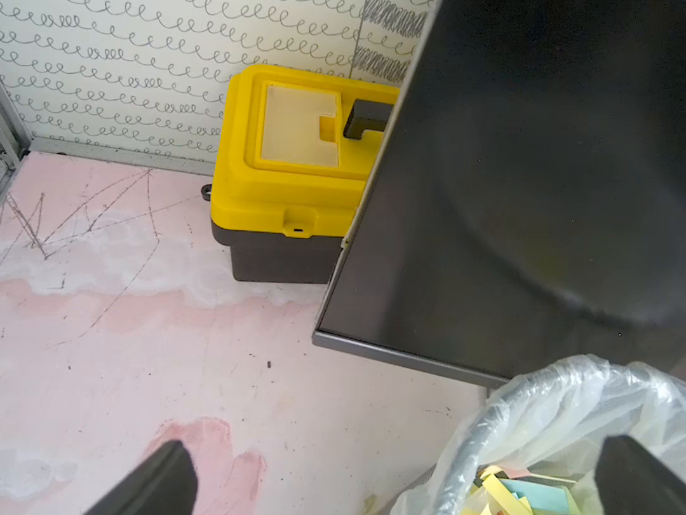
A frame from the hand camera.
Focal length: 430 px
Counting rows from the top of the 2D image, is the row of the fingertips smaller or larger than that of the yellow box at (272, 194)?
Larger

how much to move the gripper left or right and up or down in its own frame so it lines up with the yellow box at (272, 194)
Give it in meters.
Left: 0.108 m, then down: 0.059 m

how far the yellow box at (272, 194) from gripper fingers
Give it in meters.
About 0.302 m

